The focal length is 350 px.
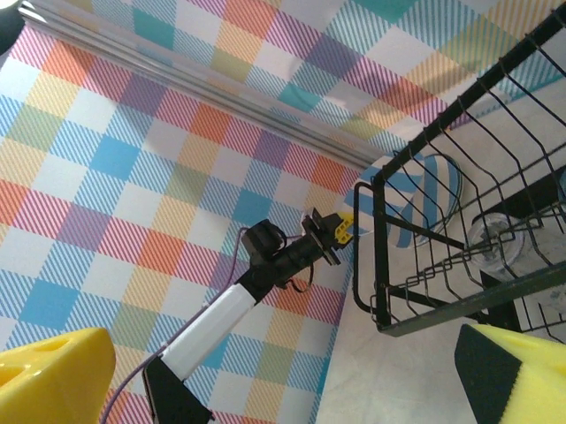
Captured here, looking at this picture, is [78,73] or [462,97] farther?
[78,73]

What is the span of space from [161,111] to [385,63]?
21.21 inches

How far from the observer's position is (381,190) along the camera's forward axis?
438 mm

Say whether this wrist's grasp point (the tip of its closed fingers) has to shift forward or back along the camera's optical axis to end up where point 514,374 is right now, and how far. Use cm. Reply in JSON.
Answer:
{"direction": "back", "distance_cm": 2.1}

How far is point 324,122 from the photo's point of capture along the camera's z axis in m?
0.901

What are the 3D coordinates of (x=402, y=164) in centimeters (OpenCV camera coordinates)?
(15.0, -5.9, 41.8)

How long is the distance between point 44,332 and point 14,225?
23.5 cm

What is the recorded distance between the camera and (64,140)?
0.785m

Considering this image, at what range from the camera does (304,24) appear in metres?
0.609

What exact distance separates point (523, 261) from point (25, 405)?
0.391 meters

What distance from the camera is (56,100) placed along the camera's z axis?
79.0 centimetres

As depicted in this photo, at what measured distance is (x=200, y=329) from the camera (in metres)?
0.557

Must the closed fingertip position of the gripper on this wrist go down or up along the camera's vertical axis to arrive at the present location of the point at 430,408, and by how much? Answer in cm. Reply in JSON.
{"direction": "down", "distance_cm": 27.2}

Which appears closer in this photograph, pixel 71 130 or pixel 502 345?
pixel 502 345

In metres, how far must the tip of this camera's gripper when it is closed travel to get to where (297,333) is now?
0.843

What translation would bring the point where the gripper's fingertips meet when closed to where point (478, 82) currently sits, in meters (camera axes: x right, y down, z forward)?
(0.187, -0.158, 0.232)

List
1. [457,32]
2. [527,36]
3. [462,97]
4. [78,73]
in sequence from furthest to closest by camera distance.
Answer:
[78,73]
[457,32]
[462,97]
[527,36]

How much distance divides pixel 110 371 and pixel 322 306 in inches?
34.24

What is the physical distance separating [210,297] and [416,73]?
655 mm

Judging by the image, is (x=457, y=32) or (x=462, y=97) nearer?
(x=462, y=97)

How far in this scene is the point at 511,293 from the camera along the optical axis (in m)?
0.230

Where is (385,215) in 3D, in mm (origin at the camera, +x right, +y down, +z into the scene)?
(128, 3, 418)

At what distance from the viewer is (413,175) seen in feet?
2.461

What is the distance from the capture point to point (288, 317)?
88.6 cm

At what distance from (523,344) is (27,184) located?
0.907 m

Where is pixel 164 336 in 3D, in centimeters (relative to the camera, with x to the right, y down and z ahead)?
(-26.0, 28.1, 79.0)

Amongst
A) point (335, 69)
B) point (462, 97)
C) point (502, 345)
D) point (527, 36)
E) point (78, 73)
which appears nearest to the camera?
point (502, 345)
